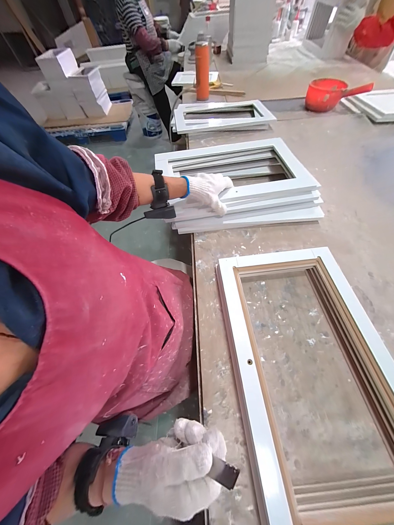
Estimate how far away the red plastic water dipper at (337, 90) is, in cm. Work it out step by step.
Edge pixels: (307, 89), (372, 89)
True size: about 31.8 cm
Size in pixels = 372 - 307 = 65 px
Focal length: about 180 px
Distance from the camera = focal length * true size / size in pixels = 180 * 31.8 / 65 = 88.1 cm
